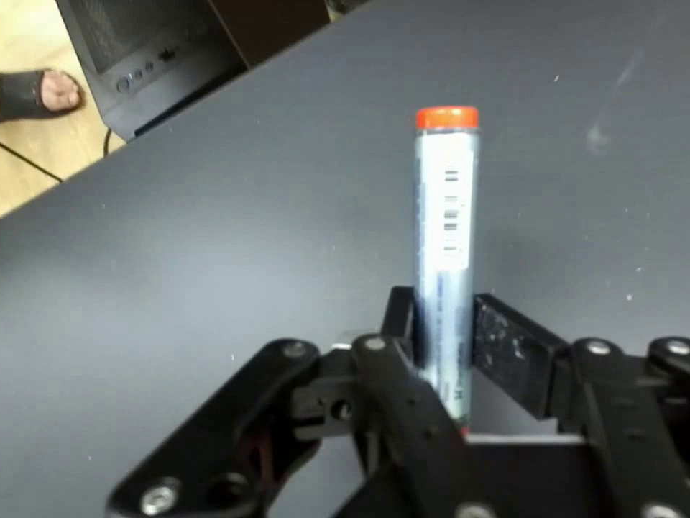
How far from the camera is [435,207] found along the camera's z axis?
0.483 ft

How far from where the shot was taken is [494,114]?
24.9cm

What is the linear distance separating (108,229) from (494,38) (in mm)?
215

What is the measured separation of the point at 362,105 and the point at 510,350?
0.556 ft

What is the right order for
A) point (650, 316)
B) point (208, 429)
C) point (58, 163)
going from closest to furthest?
point (208, 429) < point (650, 316) < point (58, 163)

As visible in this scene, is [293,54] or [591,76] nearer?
[591,76]

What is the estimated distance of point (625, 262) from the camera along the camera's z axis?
227 millimetres

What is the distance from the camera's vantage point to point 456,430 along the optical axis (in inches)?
3.54

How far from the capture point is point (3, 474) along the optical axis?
0.821 ft

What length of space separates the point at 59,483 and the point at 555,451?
0.239 meters

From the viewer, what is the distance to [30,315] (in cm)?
26.6

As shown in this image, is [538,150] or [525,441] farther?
[538,150]

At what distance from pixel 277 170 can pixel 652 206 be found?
0.563 ft

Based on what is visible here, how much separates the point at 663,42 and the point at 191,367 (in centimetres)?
26.6

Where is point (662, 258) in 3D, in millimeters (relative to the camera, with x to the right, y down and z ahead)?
(136, 0, 225)

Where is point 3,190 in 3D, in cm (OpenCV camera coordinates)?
(-84.0, -16.9, 130.8)

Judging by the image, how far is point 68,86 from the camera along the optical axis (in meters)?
1.299

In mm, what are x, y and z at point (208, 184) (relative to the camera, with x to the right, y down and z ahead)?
(-68, -37, 265)

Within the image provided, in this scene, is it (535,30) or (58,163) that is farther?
(58,163)

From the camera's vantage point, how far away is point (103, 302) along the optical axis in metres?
0.261

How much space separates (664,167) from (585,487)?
0.198 m

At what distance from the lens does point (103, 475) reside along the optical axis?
24.3 centimetres

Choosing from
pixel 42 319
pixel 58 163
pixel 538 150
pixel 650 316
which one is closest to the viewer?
pixel 650 316
